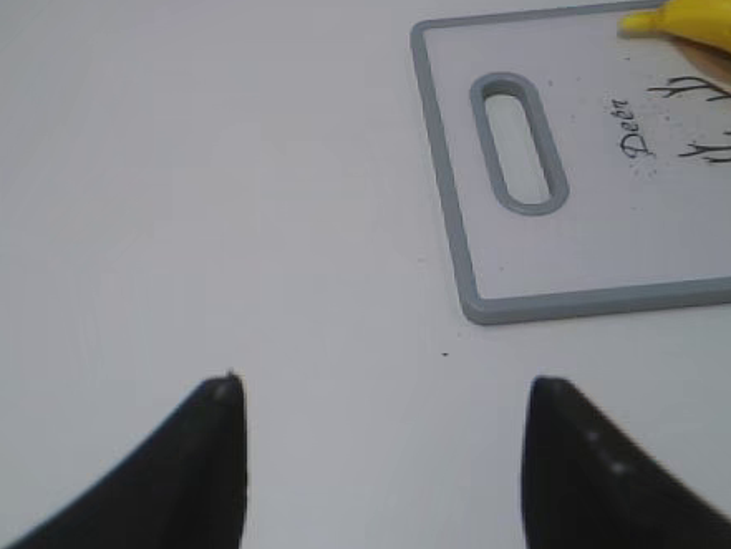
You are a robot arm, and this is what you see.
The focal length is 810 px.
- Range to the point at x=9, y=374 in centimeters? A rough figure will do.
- 39 centimetres.
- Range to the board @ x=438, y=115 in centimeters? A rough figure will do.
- 47 centimetres.
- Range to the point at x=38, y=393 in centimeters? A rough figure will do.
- 38 centimetres.
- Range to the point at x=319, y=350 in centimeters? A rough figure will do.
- 39 centimetres.
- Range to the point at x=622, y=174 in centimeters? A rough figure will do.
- 44 centimetres.
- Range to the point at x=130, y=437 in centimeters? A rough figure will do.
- 37 centimetres.
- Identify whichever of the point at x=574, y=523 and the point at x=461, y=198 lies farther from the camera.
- The point at x=461, y=198.
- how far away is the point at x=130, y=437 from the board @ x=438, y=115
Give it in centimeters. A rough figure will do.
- 24 centimetres.
